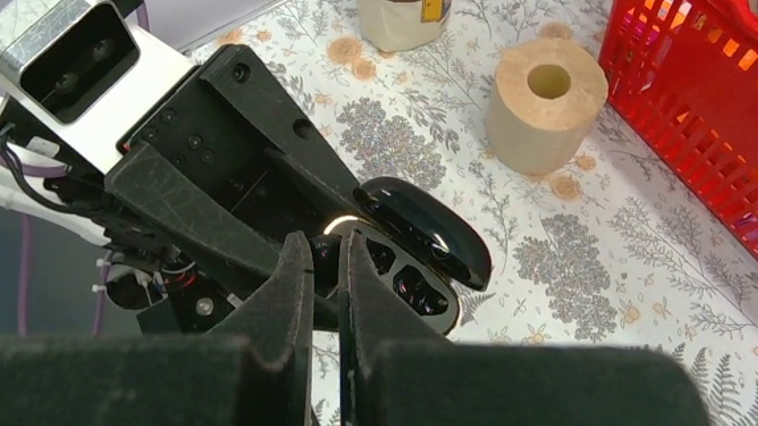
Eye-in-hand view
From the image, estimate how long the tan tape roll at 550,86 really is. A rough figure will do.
about 6 in
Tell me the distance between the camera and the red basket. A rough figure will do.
about 18 in
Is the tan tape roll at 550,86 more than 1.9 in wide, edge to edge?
yes
